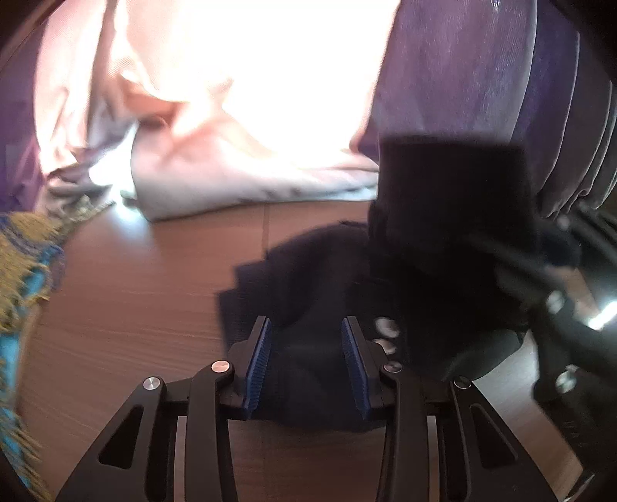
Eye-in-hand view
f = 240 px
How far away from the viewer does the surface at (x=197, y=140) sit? Maybe 25.5 cm.
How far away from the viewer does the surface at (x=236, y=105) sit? Maybe 22.3 cm.
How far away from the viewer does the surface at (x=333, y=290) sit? Maybe 16.3 cm.
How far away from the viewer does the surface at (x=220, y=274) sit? Maybe 20.7 cm.
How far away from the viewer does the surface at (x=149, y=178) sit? Maybe 21.2 cm.
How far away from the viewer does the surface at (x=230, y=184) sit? Maybe 24.6 cm.
